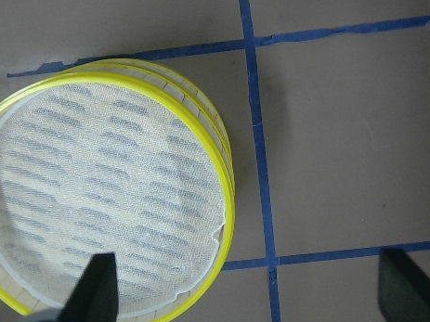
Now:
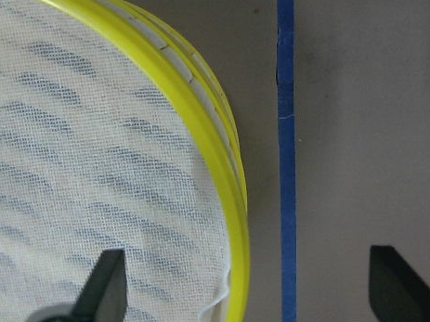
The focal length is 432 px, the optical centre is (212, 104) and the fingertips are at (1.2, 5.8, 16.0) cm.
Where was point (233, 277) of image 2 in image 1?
[227, 213]
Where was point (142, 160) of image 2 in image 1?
[176, 157]
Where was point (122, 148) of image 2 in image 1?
[165, 151]
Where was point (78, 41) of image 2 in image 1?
[139, 99]
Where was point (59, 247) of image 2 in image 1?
[135, 207]
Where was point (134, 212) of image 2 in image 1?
[173, 185]
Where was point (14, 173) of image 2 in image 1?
[109, 169]
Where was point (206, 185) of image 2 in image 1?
[211, 168]
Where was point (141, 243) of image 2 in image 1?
[178, 201]
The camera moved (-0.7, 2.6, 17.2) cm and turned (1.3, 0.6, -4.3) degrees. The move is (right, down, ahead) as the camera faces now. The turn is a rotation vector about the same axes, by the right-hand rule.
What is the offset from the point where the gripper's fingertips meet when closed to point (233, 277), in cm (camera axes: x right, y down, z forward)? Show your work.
Same point in image 1: (227, 213)
Lens distortion: small
Corrected for the turn = (227, 213) rotated by (-1.3, -0.6, 4.3) degrees = (214, 224)
Disparity in y = 224 − 277 = -53 px
Pixels from centre = 224 − 104 = 120 px
Depth = (focal length × move down − pixels from centre × move ahead) ÷ disparity = (432 × 2.6 − 120 × 17.2) ÷ (-53) = (1123.2 − 2064) ÷ (-53) = -940.8 ÷ (-53) = 17.8 cm
Right of the camera = (x − centre x) × depth ÷ focal length = (233 − 212) × 17.8 ÷ 432 = 0.9 cm
Down from the camera = (y − centre y) × depth ÷ focal length = (277 − 104) × 17.8 ÷ 432 = 7.1 cm
From the fingertips = (right, down, depth) − fingertips = (0.9, 7.1, 17.8) − (1.2, 5.8, 16.0) = (-0.3, 1.3, 1.8) cm
Would closing now pinch that exact spot? no
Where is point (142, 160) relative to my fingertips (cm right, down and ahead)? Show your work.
Same point in image 1: (176, 157)
Lens distortion: small
Corrected for the turn = (176, 157) rotated by (-1.3, -0.6, 4.3) degrees = (167, 164)
Disparity in x = 167 − 142 = 25 px
Pixels from centre = 167 − 212 = -45 px
Depth = (focal length × move right − pixels from centre × move ahead) ÷ disparity = (432 × (-0.7) − (-45) × 17.2) ÷ 25 = (-302.4 − (-774)) ÷ 25 = 471.6 ÷ 25 = 18.9 cm
Right of the camera = (x − centre x) × depth ÷ focal length = (142 − 212) × 18.9 ÷ 432 = -3.1 cm
Down from the camera = (y − centre y) × depth ÷ focal length = (160 − 104) × 18.9 ÷ 432 = 2.4 cm
From the fingertips = (right, down, depth) − fingertips = (-3.1, 2.4, 18.9) − (1.2, 5.8, 16.0) = (-4.3, -3.4, 2.9) cm
Would closing now pinch that exact spot? no
